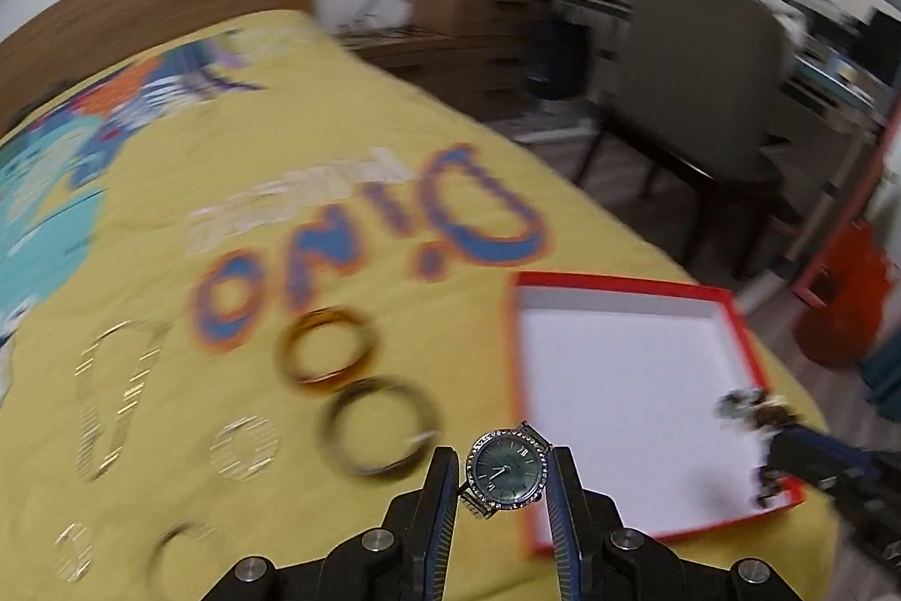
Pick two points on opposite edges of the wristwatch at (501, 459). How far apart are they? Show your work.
Physical size ≈ 2.4 cm
Opposite edges: (493, 431), (517, 509)
Size in pixels = sqrt((517 - 493)^2 + (509 - 431)^2) = 82 px
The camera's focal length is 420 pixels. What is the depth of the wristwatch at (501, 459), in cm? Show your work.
Distance = focal length * physical size / size in pixels = 420 * 2.4 / 82 = 12.3 cm
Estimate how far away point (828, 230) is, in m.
1.087
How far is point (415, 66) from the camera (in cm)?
129.4
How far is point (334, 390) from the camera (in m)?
0.282
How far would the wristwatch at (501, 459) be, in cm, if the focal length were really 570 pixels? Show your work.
Distance = focal length * physical size / size in pixels = 570 * 2.4 / 82 = 16.7 cm
